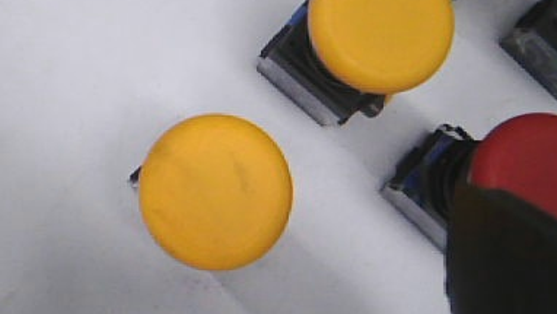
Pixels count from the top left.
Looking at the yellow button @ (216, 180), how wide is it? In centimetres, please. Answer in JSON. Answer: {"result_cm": 3.8}
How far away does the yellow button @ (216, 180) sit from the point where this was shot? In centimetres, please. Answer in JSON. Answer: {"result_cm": 17.5}
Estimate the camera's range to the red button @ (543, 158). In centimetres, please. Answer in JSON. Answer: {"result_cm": 18.1}
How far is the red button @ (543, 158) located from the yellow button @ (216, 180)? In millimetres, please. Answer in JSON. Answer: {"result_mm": 82}
